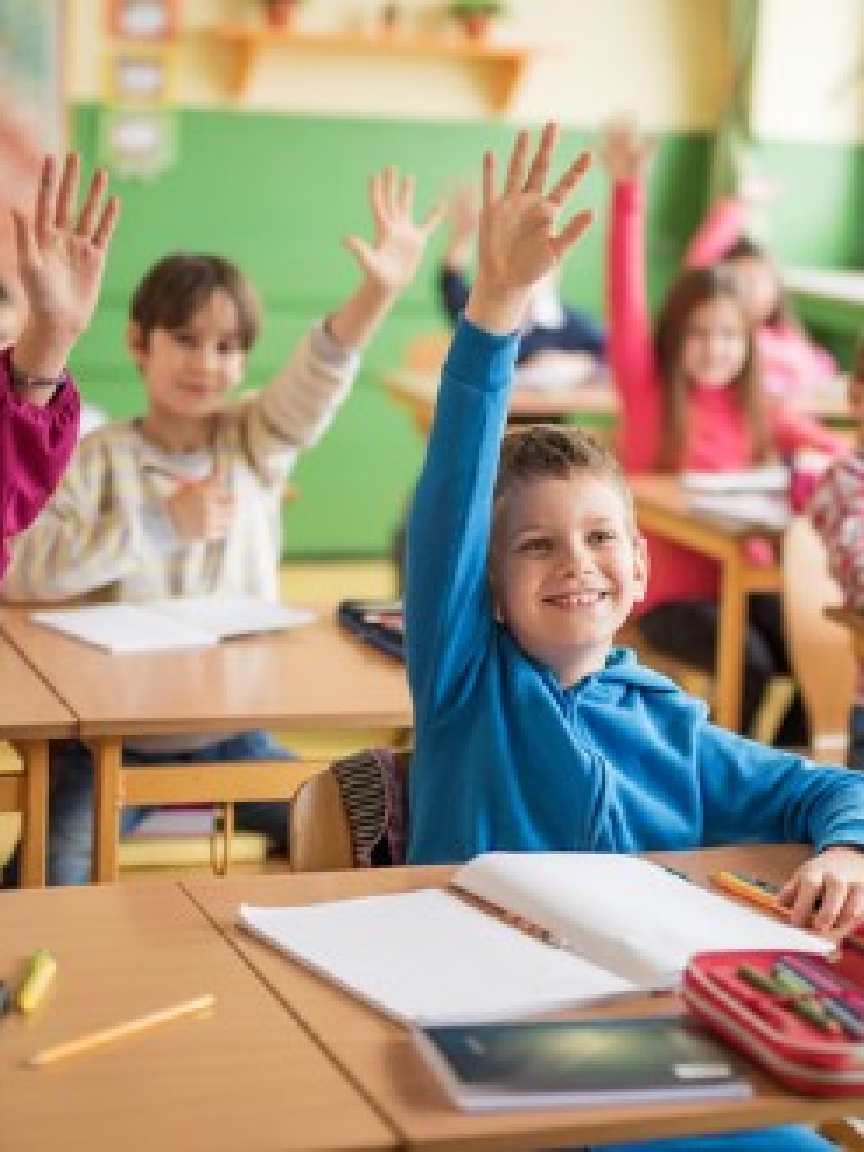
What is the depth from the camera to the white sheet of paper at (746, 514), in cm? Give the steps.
Edges: (687, 497), (791, 515)
Real size parallel to the image plane ≈ 21.1 cm
Size in the image = √((791 - 687)² + (515 - 497)²) = 106 px
Focal length ≈ 2370 px
Depth = focal length × real size / size in the image = 2370 × 21.1 / 106 = 471.8 cm
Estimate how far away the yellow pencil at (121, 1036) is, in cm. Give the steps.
Edges: (27, 1064), (215, 1000)
Real size parallel to the image plane ≈ 14.6 cm
Size in the image = √((215 - 27)² + (1064 - 1000)²) = 199 px
Depth = focal length × real size / size in the image = 2370 × 14.6 / 199 = 173.9 cm
